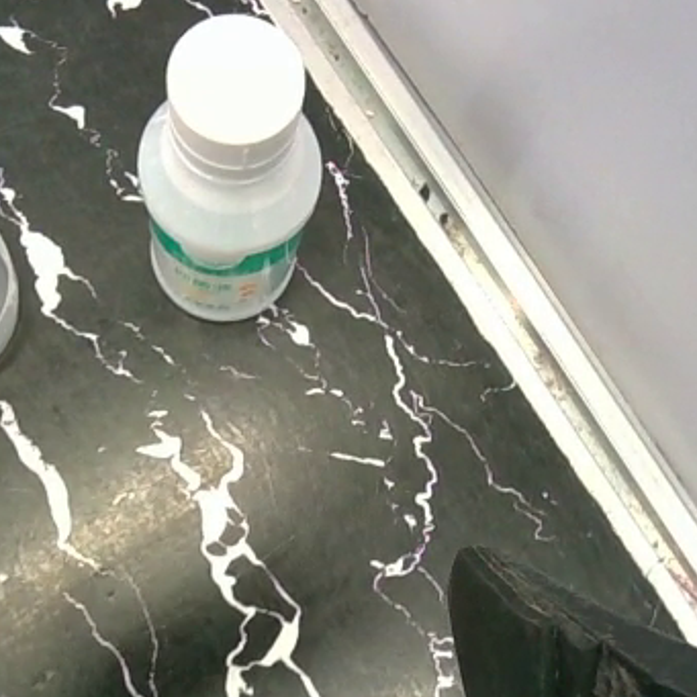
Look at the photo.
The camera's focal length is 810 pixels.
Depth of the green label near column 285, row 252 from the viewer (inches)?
Its depth is about 8.5 in.

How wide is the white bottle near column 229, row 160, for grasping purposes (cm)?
Roughly 4.4 cm.

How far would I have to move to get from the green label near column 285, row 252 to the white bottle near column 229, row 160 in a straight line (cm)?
Best guess: 4.8 cm.

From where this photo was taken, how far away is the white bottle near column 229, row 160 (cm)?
Roughly 17.1 cm.

